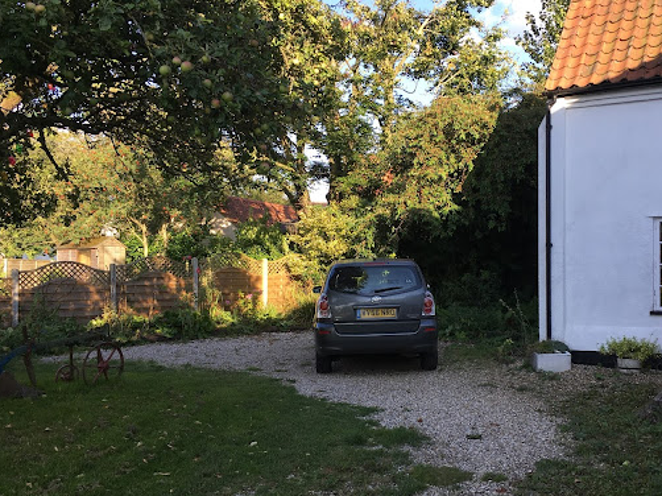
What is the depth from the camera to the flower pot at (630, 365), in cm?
902.3
